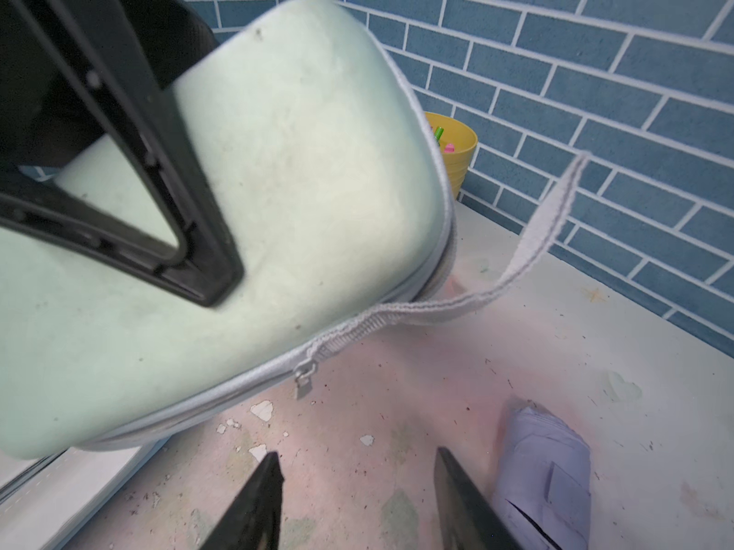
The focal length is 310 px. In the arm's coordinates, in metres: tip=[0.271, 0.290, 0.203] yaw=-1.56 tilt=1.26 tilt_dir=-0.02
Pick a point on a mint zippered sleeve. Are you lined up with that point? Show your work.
Mint zippered sleeve: at (238, 215)
Spot straight below the gripper: below the picture
Error right in the picture ≈ -0.036 m
Error up in the picture ≈ 0.039 m
Picture right, in the arm's axes = (cos(yaw), sin(yaw)) = (cos(-1.56), sin(-1.56)) = (0.011, -1.000)
Picture up, in the arm's axes = (-sin(yaw), cos(yaw)) = (1.000, 0.011)
Move = error right · picture right + error up · picture up = -0.036 · (0.011, -1.000) + 0.039 · (1.000, 0.011) = (0.039, 0.036) m
Target = tip + move = (0.271, 0.290) + (0.039, 0.036) = (0.310, 0.326) m
Length of the move = √(0.039² + 0.036²) = 0.053 m
Lined up (within 0.02 m)? 0.053 ≥ 0.02, so no
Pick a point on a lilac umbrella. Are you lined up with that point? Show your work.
Lilac umbrella: at (544, 476)
Spot straight below the gripper: below the picture
Error right in the picture ≈ 0.165 m
Error up in the picture ≈ 0.045 m
Picture right, in the arm's axes = (cos(yaw), sin(yaw)) = (cos(-1.56), sin(-1.56)) = (0.011, -1.000)
Picture up, in the arm's axes = (-sin(yaw), cos(yaw)) = (1.000, 0.011)
Move = error right · picture right + error up · picture up = 0.165 · (0.011, -1.000) + 0.045 · (1.000, 0.011) = (0.047, -0.165) m
Target = tip + move = (0.271, 0.290) + (0.047, -0.165) = (0.318, 0.125) m
Length of the move = √(0.047² + (-0.165)²) = 0.172 m
Lined up (within 0.02 m)? 0.172 ≥ 0.02, so no
